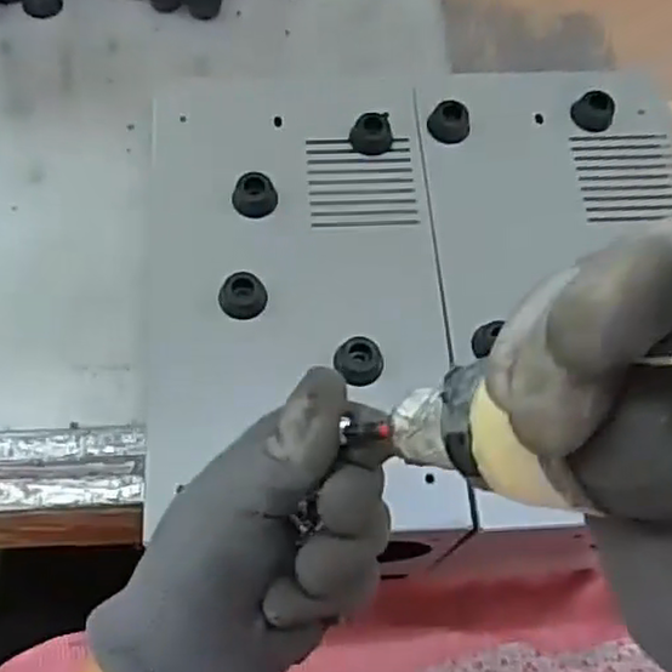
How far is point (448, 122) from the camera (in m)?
0.459
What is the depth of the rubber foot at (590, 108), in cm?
47.9
